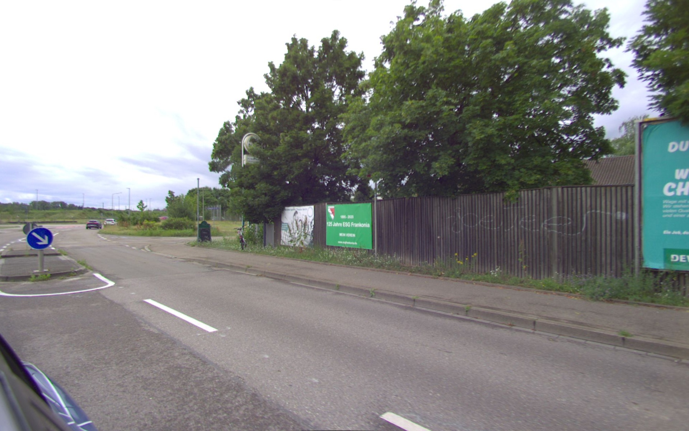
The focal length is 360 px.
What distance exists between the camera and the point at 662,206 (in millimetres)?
6170

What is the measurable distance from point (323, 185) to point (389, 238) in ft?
28.6

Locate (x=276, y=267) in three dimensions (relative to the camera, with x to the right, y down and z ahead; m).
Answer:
(-1.94, 1.59, 11.11)

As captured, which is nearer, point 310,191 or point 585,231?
point 585,231

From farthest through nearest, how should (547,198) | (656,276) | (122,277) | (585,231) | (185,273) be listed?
(185,273), (122,277), (547,198), (585,231), (656,276)

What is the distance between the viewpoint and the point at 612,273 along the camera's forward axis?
21.8 ft

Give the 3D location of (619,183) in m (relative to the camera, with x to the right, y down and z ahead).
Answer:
(5.23, -0.55, 6.68)

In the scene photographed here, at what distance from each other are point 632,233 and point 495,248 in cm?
256

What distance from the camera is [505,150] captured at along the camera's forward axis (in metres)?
8.37

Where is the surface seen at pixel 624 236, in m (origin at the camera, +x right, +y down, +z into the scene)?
(5.31, 0.41, 6.66)

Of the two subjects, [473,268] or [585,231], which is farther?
[473,268]

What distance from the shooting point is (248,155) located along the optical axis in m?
16.8

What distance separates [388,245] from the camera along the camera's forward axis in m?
11.1

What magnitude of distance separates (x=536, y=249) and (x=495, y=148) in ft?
8.05

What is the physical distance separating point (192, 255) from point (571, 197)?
569 inches

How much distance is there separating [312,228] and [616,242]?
992 cm

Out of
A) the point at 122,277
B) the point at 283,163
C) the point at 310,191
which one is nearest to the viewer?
the point at 122,277

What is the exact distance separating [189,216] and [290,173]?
32571mm

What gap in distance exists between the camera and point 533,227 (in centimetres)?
778

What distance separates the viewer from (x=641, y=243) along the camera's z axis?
6.35m

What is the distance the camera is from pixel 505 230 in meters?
8.25

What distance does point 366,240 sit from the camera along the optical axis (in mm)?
11910

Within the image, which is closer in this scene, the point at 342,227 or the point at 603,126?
the point at 603,126
